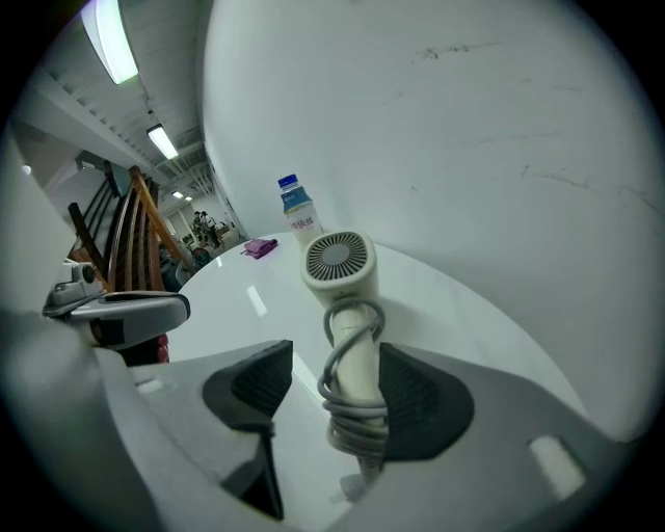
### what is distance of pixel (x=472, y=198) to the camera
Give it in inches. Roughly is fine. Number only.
7

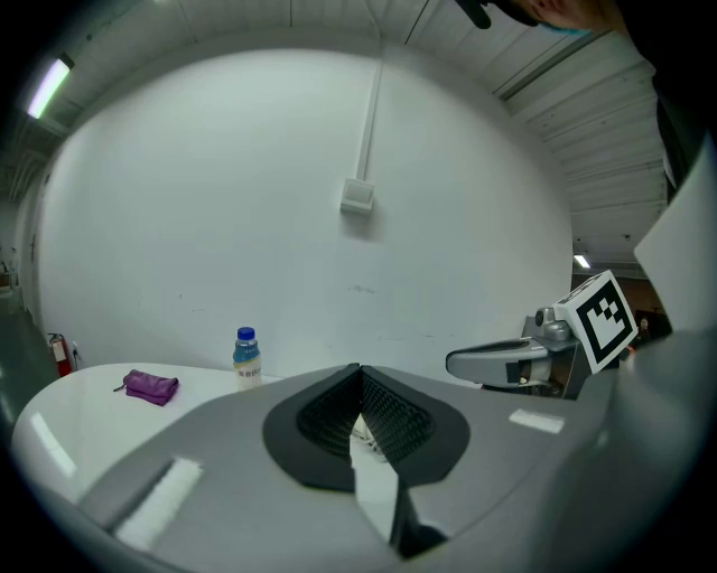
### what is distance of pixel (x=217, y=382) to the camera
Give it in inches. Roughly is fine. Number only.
15

